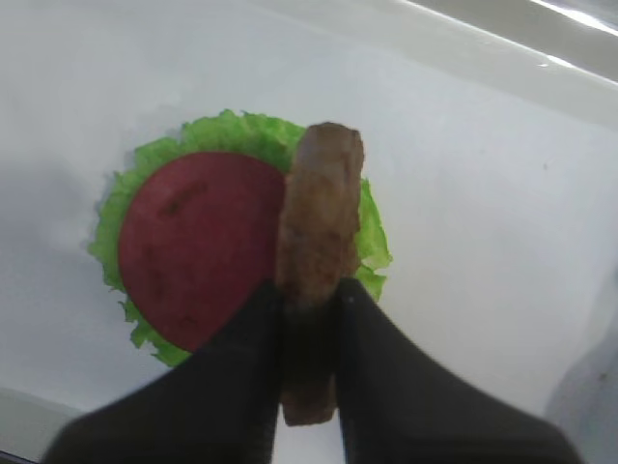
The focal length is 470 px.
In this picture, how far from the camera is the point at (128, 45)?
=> 8.2 in
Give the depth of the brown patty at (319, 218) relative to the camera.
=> 4.2 in
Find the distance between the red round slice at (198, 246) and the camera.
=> 7.2 in
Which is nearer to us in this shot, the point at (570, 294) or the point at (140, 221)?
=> The point at (140, 221)
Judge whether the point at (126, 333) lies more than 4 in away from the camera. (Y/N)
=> Y
